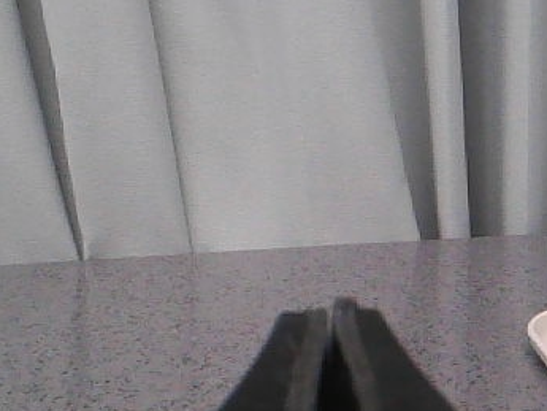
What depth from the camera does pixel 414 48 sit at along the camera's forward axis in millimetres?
625

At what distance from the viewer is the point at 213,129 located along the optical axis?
63.9cm

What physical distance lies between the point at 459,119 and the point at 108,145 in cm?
28.5

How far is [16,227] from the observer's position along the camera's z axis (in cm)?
65.3

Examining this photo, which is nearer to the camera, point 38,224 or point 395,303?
point 395,303

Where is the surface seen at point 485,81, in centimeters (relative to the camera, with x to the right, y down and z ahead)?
(18.0, -10.5, 64.8)

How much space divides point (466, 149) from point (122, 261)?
301 mm

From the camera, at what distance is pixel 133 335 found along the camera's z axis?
0.491m

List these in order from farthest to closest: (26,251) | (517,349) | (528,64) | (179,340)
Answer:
(26,251), (528,64), (179,340), (517,349)

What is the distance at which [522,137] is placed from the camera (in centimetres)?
63.3

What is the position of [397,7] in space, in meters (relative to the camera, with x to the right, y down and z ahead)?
(0.100, -0.161, 0.621)

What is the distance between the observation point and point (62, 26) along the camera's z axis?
604 millimetres

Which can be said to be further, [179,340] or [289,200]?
[289,200]

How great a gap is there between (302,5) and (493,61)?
16.9 centimetres

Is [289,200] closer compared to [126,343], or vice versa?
[126,343]

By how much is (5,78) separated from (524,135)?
41.7 cm

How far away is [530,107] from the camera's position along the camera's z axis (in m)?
0.625

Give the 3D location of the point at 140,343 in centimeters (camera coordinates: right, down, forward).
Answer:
(-7.9, 8.2, 47.6)

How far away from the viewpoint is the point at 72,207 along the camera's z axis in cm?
65.5

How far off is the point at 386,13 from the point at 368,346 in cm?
54.9

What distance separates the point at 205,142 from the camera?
0.641 m

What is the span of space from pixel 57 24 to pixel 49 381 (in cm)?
29.0

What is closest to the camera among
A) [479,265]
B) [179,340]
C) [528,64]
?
[179,340]
